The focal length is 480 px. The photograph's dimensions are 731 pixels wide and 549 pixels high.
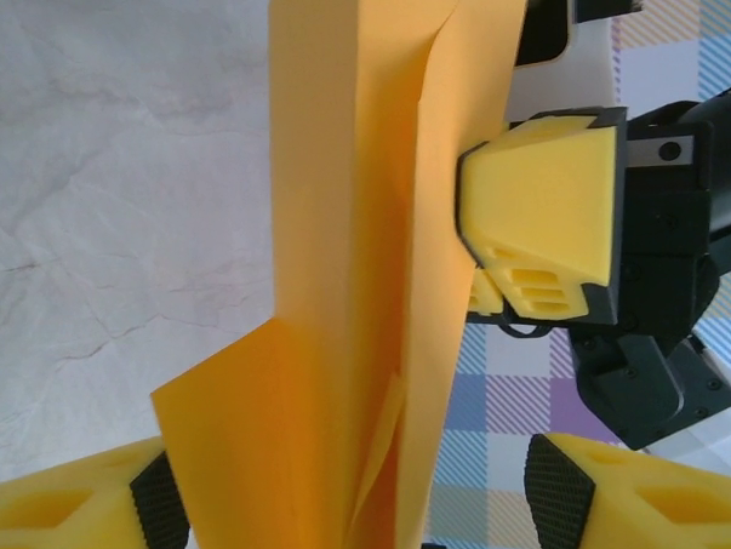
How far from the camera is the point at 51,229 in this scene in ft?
0.693

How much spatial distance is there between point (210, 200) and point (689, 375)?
0.978ft

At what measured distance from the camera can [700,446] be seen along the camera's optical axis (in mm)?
239

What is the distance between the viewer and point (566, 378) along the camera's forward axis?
640 millimetres

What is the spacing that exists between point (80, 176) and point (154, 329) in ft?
0.308

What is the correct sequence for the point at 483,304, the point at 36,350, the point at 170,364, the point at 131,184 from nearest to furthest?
1. the point at 483,304
2. the point at 36,350
3. the point at 131,184
4. the point at 170,364

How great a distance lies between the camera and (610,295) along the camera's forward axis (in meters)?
0.107

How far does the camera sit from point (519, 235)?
0.096 metres

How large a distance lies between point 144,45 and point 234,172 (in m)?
0.109

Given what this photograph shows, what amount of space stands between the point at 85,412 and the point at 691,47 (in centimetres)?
72.4

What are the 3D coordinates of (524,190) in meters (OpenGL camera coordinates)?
(0.031, 0.017, -0.095)

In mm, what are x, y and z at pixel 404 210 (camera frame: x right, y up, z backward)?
(7, 12, -87)

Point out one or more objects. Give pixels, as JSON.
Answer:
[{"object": "sheet", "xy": [352, 229]}]

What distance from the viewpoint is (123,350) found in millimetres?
250

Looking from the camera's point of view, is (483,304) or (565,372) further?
(565,372)

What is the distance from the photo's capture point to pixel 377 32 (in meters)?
0.080

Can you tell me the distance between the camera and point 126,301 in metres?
0.254

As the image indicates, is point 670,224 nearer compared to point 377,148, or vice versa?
point 377,148
